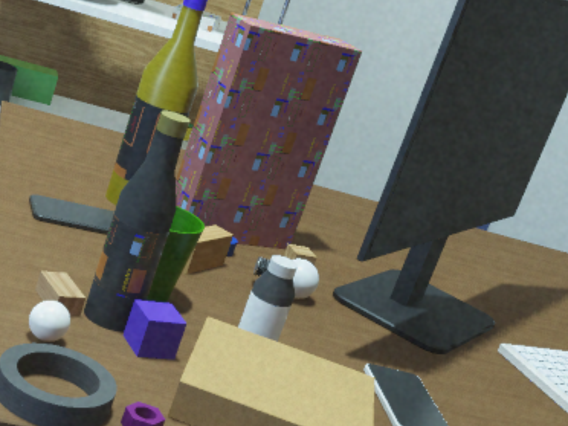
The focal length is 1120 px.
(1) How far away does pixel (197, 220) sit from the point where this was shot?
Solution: 1.27 m
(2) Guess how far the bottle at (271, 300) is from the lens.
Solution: 1.20 m
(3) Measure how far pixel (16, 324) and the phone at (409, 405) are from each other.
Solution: 0.43 m
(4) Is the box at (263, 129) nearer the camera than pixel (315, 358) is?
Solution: no
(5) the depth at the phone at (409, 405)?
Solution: 1.21 m
